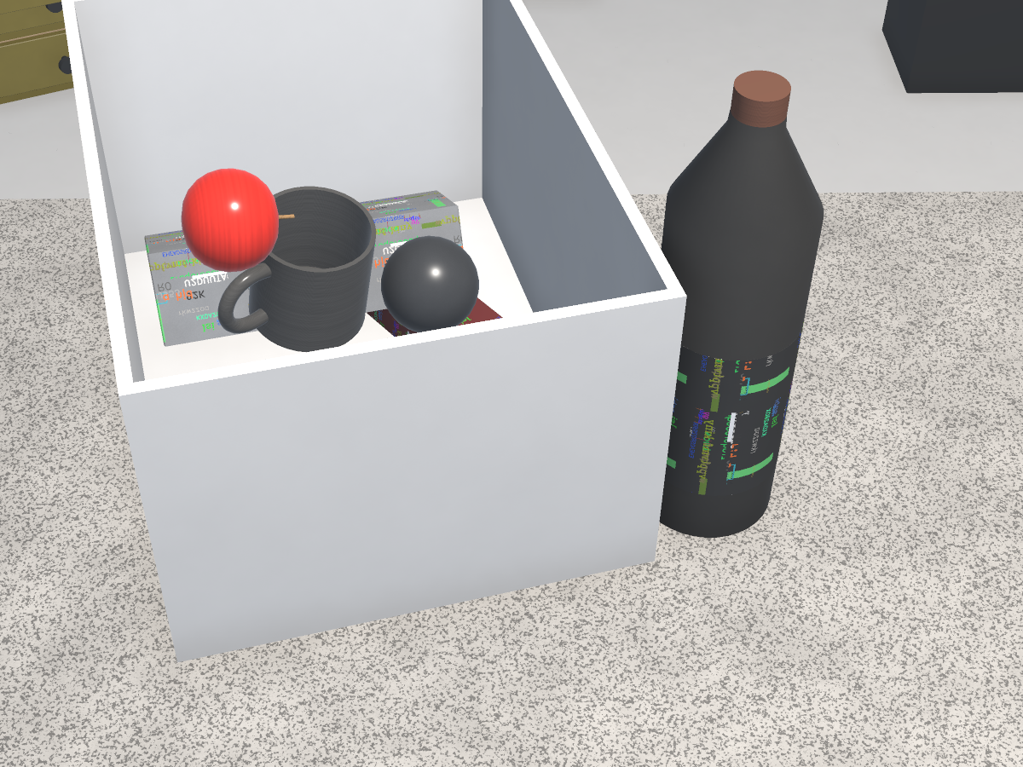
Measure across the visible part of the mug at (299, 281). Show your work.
Real span ~ 10.8 cm
Endpoints: (281, 346), (327, 188)
Span in the image = sqrt((327 - 281)**2 + (346 - 188)**2) = 165 px
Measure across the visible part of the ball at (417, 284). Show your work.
Real span ~ 6.6 cm
Endpoints: (381, 291), (477, 274)
Span in the image = sqrt((477 - 381)**2 + (291 - 274)**2) = 97 px
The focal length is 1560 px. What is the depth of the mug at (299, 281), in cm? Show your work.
Depth = focal length * real span / span in the image = 1560 * 10.8 / 165 = 102.1 cm
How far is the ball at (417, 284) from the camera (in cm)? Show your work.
Depth = focal length * real span / span in the image = 1560 * 6.6 / 97 = 106.1 cm
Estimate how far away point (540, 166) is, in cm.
105.5
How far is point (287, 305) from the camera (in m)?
1.002
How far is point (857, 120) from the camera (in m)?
2.496
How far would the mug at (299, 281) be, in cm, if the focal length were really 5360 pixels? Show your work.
Depth = focal length * real span / span in the image = 5360 * 10.8 / 165 = 350.8 cm
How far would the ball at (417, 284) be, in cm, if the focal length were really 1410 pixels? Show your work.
Depth = focal length * real span / span in the image = 1410 * 6.6 / 97 = 95.9 cm
